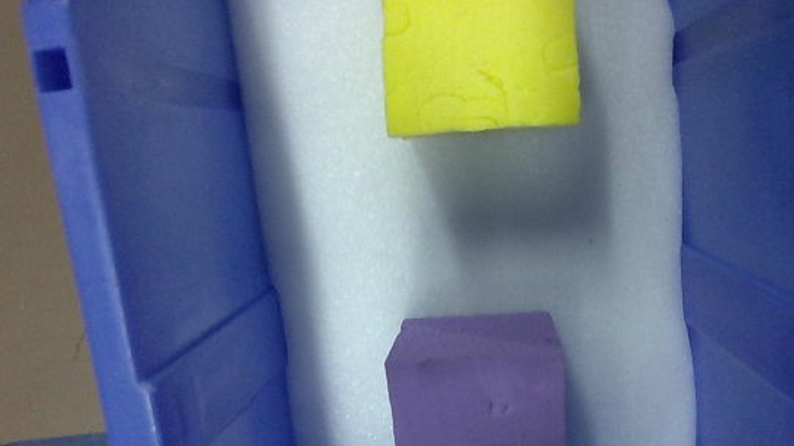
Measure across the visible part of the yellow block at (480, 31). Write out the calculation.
Physical span ≈ 5.8 cm
Endpoints: (384, 37), (576, 26)
Span in pixels = √((576 - 384)² + (37 - 26)²) = 192 px
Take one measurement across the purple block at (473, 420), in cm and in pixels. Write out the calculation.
Physical span ≈ 5.7 cm
Endpoints: (393, 424), (566, 416)
Span in pixels = √((566 - 393)² + (424 - 416)²) = 173 px
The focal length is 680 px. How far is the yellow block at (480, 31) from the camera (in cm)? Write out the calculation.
Distance = focal length · physical span / span in pixels = 680 · 5.8 / 192 = 20.5 cm
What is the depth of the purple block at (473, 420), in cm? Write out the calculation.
Distance = focal length · physical span / span in pixels = 680 · 5.7 / 173 = 22.4 cm
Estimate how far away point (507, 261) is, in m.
0.277
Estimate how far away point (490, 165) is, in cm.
27.1
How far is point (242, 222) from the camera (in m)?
0.258
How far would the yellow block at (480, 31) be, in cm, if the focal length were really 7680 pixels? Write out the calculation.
Distance = focal length · physical span / span in pixels = 7680 · 5.8 / 192 = 232.0 cm
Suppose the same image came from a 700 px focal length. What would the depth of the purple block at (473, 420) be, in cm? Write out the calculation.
Distance = focal length · physical span / span in pixels = 700 · 5.7 / 173 = 23.1 cm
